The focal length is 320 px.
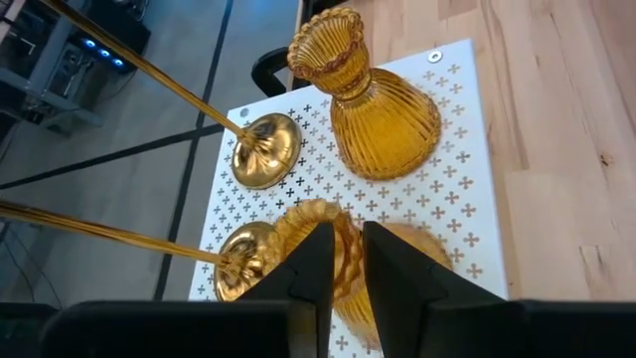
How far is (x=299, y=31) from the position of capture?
14.8 centimetres

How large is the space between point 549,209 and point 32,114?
3652 mm

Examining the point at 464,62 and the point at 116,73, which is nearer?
the point at 464,62

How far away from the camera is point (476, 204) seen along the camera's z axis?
0.171 metres

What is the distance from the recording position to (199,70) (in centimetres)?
229.9

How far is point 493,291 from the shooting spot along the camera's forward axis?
0.153m

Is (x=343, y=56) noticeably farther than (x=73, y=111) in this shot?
No

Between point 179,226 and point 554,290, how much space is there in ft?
5.889

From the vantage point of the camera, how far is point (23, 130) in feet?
11.674

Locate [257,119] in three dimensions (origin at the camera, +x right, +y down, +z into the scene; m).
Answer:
(-0.051, -0.052, 0.263)

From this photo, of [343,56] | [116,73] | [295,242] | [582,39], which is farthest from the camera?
[116,73]

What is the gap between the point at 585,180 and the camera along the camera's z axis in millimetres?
269

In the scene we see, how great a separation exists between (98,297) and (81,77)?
1948 millimetres

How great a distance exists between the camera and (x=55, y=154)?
115.97 inches

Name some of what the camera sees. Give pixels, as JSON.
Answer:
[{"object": "squat amber glass candle holder", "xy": [421, 242]}]

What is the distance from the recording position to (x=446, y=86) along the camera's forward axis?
205mm

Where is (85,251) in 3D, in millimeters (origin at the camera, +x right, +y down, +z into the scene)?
(-1573, 455, 2141)

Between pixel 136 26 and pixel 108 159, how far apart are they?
1.231 m
